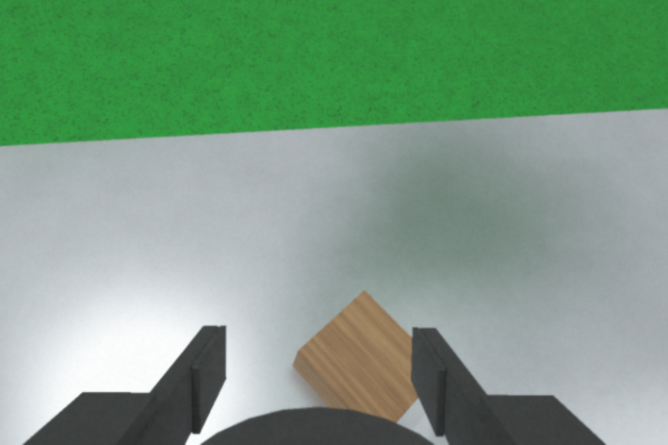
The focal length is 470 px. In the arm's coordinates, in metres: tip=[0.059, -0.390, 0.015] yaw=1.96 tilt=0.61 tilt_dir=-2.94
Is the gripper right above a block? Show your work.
Block: at (361, 361)
Spot straight below the gripper: (293, 399)
Error right in the picture ≈ 0.029 m
Error up in the picture ≈ 0.013 m
Picture right, in the arm's axes = (cos(yaw), sin(yaw)) = (cos(1.96), sin(1.96)) = (-0.379, 0.925)
Picture up, in the arm's axes = (-sin(yaw), cos(yaw)) = (-0.925, -0.379)
Move = error right · picture right + error up · picture up = 0.029 · (-0.379, 0.925) + 0.013 · (-0.925, -0.379) = (-0.023, 0.022) m
New position = tip + move = (0.059, -0.390) + (-0.023, 0.022) = (0.036, -0.368) m
Length of the move = √((-0.023)² + 0.022²) = 0.032 m
Lined up (within 0.02 m)? 0.032 ≥ 0.02, so no
